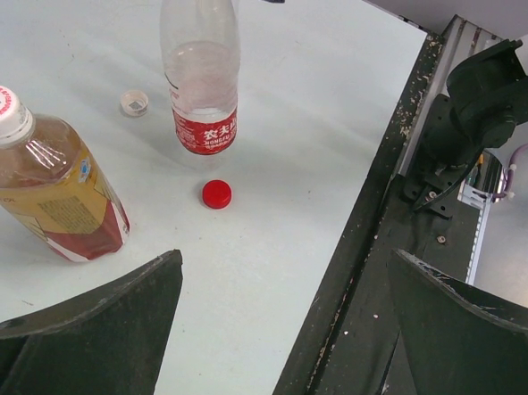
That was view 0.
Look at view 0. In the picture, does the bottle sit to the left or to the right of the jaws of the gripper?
Left.
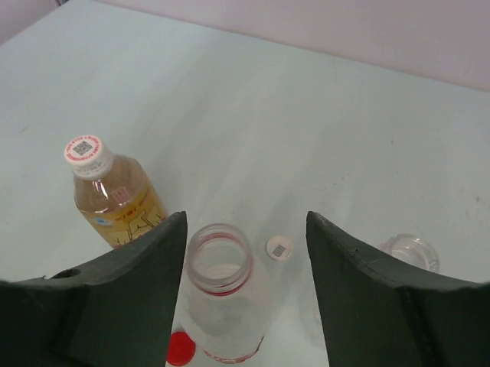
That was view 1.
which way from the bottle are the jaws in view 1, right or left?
Right.
